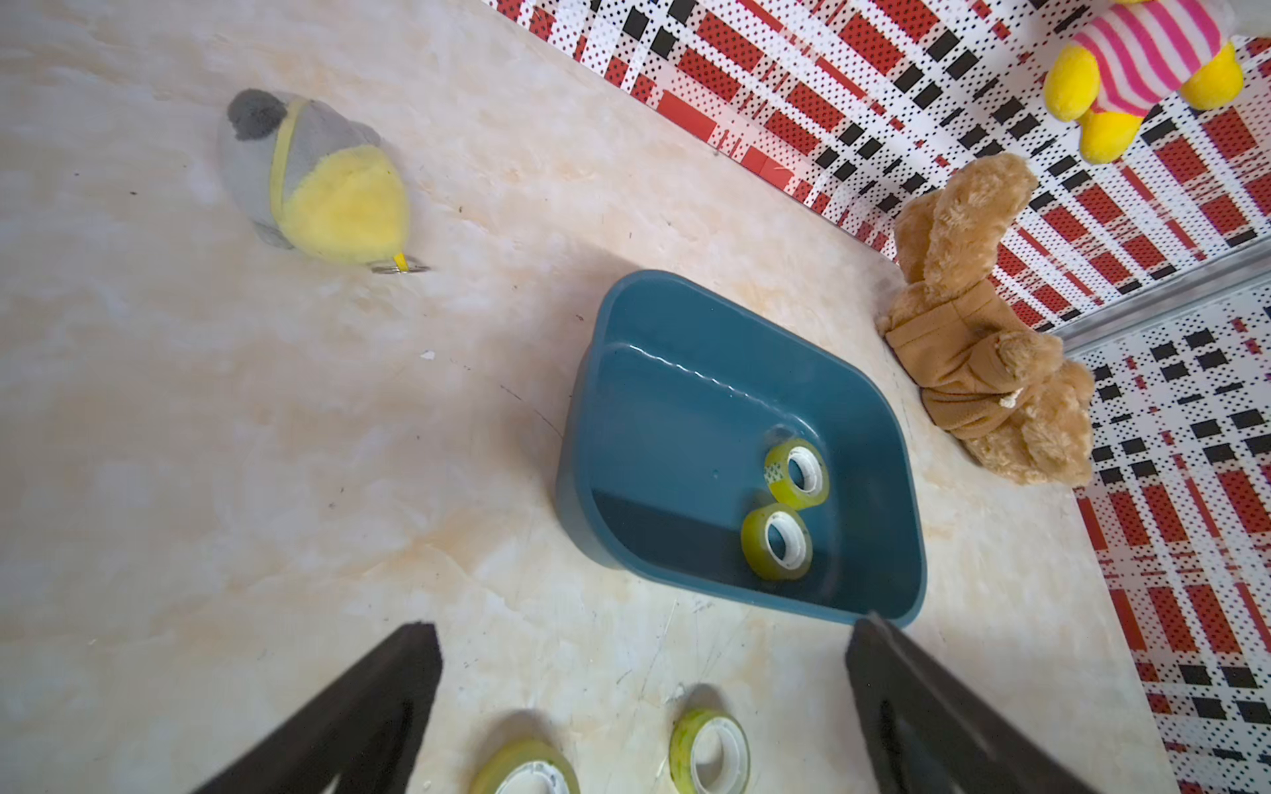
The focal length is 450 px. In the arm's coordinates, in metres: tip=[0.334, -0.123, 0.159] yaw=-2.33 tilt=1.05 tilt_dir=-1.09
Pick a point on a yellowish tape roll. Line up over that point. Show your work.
Yellowish tape roll: at (708, 753)
Spot straight below the gripper: (487, 645)
Offset right in the image ≈ 0.125 m
Offset up in the image ≈ -0.049 m
Image right, in the arm's axes = (cos(yaw), sin(yaw)) = (cos(-2.33), sin(-2.33)) = (-0.688, -0.725)
Image up, in the arm's axes = (-sin(yaw), cos(yaw)) = (0.725, -0.688)
Move = offset right · image right + offset up · image up = 0.125 · (-0.688, -0.725) + (-0.049) · (0.725, -0.688) = (-0.122, -0.057) m
New position = tip + move = (0.334, -0.123) + (-0.122, -0.057) = (0.212, -0.180) m
Distance to move = √((-0.122)² + (-0.057)²) = 0.135 m
Lined up before moving (within 0.02 m)? 0.135 ≥ 0.02, so no
